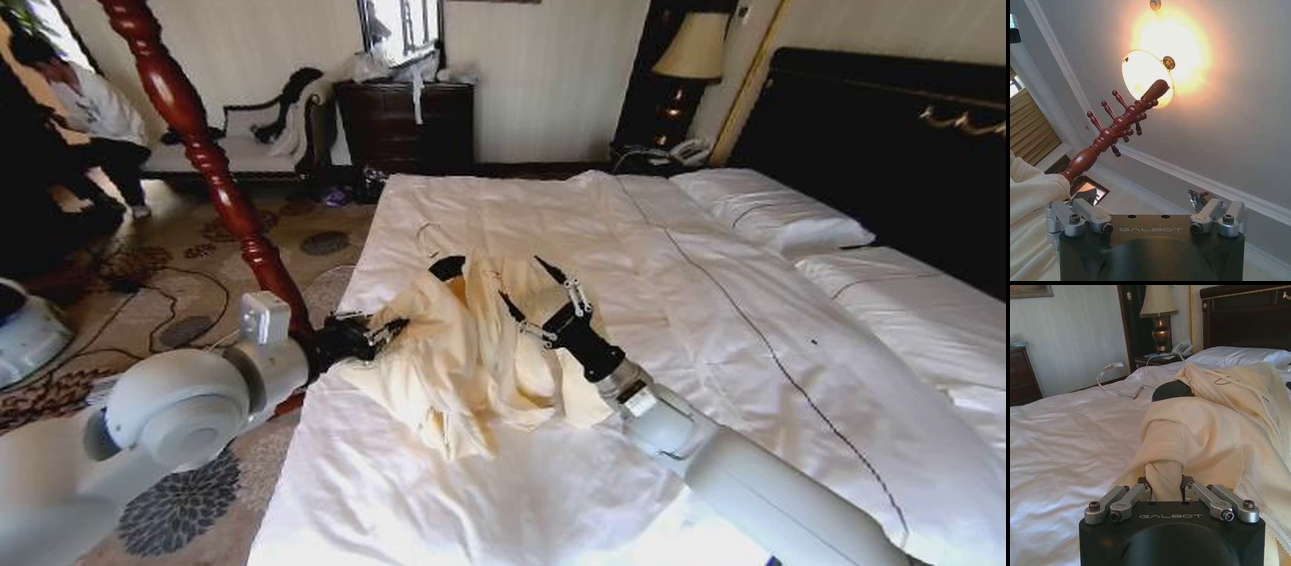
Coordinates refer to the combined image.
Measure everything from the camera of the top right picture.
The distance from the camera to the ceiling at pixel (1085, 76) is 3.43 metres.
The distance from the camera to the spot at (1045, 132) comes out to 5.20 metres.
From the lens, the spot at (1017, 46) is about 3.69 metres away.
From the viewpoint of this photo, the spot at (1015, 98) is 4.59 metres away.
Measured in 3D, the distance from the ceiling at pixel (1085, 76) to the spot at (1200, 66) is 2.00 metres.
Measured in 3D, the distance from the spot at (1017, 46) to the spot at (1045, 132) is 2.07 metres.
A string stretched from the spot at (1031, 131) to the spot at (1015, 98) would measure 0.79 metres.
